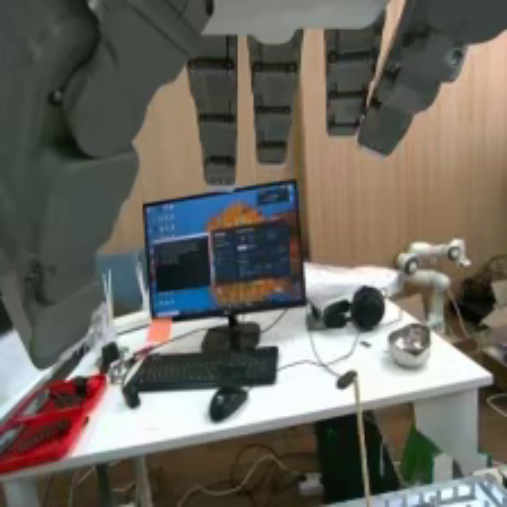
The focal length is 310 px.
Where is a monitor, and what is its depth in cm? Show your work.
Location: (229, 254)
Endpoints: (150, 273), (301, 261)
Apparent size = sqrt((301 - 150)^2 + (273 - 261)^2) = 151 px
Real size ≈ 53.0 cm
Distance from the camera = focal length * real size / apparent size = 310 * 53.0 / 151 = 108.8 cm
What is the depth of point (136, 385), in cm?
89.7
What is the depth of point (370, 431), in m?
1.015
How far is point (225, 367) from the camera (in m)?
0.914
